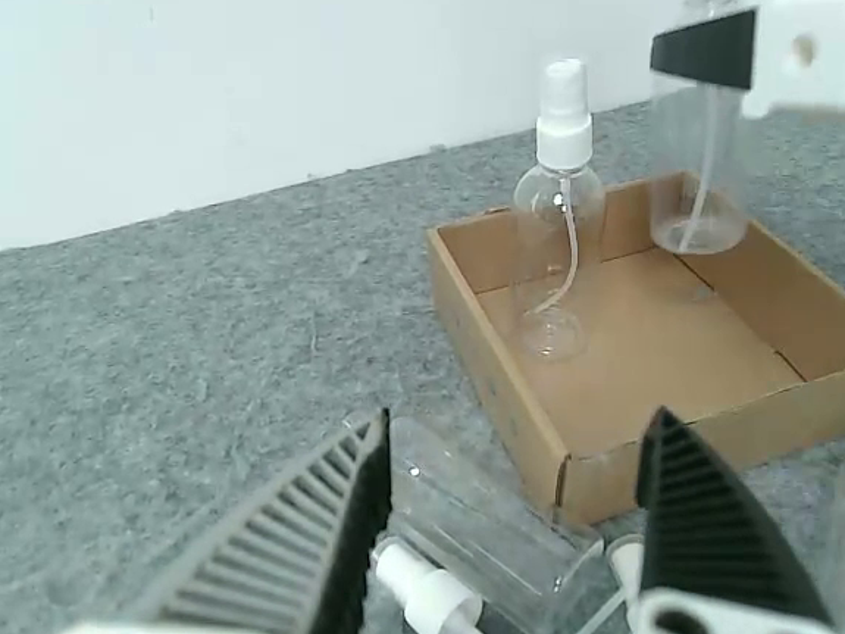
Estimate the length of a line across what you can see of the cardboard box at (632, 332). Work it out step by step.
Physical size ≈ 15.0 cm
Endpoints: (475, 389), (816, 267)
Size in pixels = sqrt((816 - 475)^2 + (389 - 267)^2) = 362 px
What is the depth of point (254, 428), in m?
0.282
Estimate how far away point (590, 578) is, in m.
0.229
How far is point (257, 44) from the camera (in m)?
0.405
